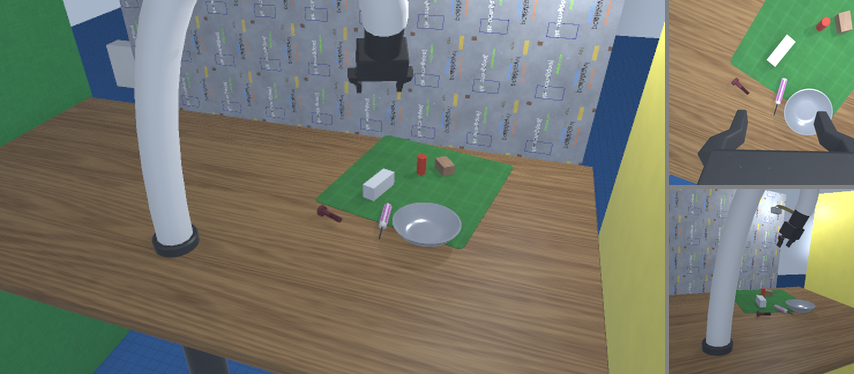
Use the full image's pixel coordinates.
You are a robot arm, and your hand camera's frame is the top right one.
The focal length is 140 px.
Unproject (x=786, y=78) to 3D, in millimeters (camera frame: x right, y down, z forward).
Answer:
(71, -42, 405)

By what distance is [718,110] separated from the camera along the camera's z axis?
0.438m

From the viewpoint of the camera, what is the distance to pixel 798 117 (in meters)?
0.416

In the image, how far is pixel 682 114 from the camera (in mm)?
450

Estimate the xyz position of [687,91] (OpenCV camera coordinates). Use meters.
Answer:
(-0.223, -0.003, 0.437)

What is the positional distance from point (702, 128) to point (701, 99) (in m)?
0.095

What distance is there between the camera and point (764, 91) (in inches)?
16.45

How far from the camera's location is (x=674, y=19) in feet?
1.333

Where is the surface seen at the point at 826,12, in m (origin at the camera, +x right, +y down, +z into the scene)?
(0.173, -0.214, 0.368)

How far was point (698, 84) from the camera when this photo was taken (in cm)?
43.1

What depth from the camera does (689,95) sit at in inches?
17.26

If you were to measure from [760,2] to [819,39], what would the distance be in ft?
0.616

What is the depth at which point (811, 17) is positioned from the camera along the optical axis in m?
0.373

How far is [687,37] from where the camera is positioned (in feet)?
1.350
